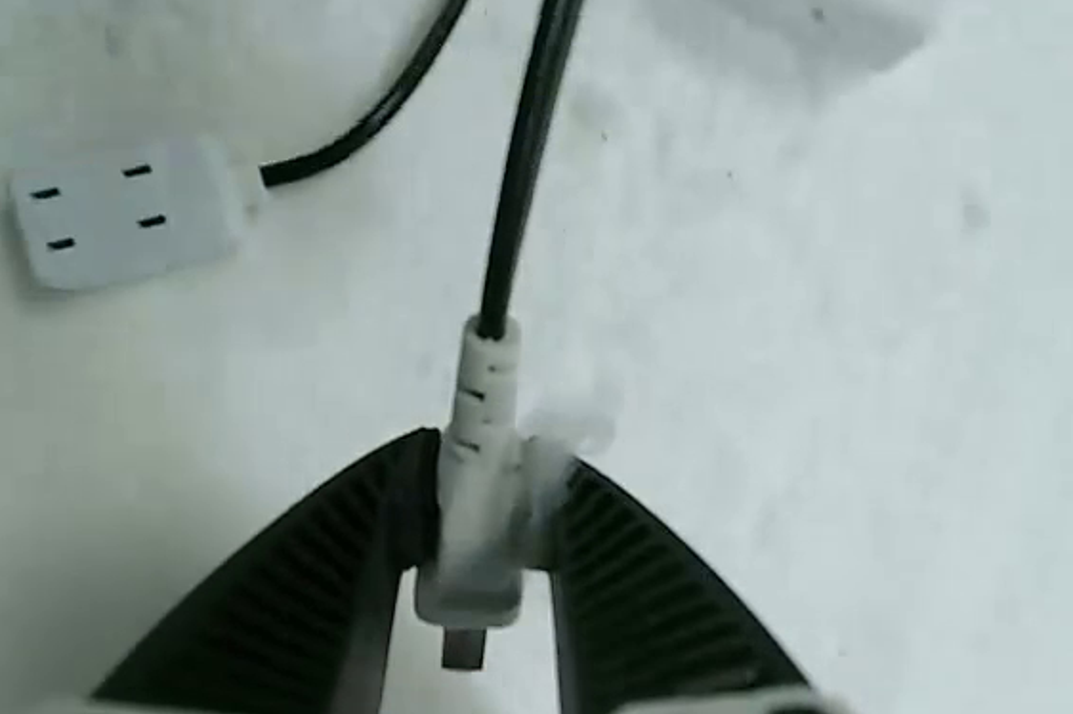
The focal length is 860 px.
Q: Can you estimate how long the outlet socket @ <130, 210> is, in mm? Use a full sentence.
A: Taking its longest dimension, the outlet socket @ <130, 210> measures about 59mm.
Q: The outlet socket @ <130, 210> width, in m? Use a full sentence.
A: Side to side, the width of the outlet socket @ <130, 210> is about 0.032m.
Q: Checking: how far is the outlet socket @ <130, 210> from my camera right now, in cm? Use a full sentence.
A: In camera coordinates, the outlet socket @ <130, 210> has a depth of 21.2cm.
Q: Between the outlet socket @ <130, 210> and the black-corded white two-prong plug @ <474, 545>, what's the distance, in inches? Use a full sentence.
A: The 3D distance between the outlet socket @ <130, 210> and the black-corded white two-prong plug @ <474, 545> comes to 5.4in.
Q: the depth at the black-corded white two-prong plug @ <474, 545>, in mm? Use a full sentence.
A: The distance between the lens and the black-corded white two-prong plug @ <474, 545> is 127mm.
